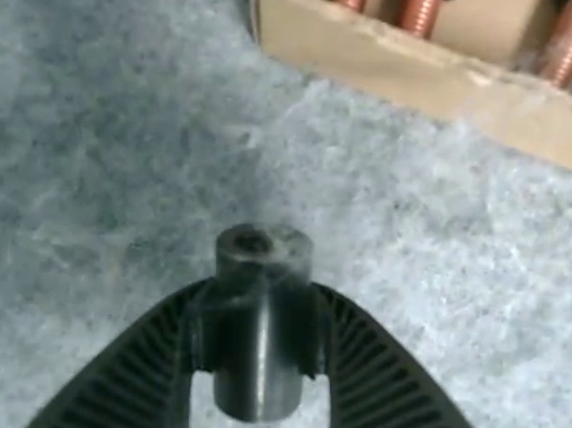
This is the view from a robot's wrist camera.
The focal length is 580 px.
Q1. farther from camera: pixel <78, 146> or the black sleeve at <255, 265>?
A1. pixel <78, 146>

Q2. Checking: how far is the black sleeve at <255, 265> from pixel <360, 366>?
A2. about 2.5 centimeters

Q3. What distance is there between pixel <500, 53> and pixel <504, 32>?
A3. about 0.6 centimeters

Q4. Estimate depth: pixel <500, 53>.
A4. about 15.7 centimeters

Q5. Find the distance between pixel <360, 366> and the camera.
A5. about 10.1 centimeters

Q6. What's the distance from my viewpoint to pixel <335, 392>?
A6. about 9.6 centimeters

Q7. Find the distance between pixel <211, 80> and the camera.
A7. about 15.2 centimeters

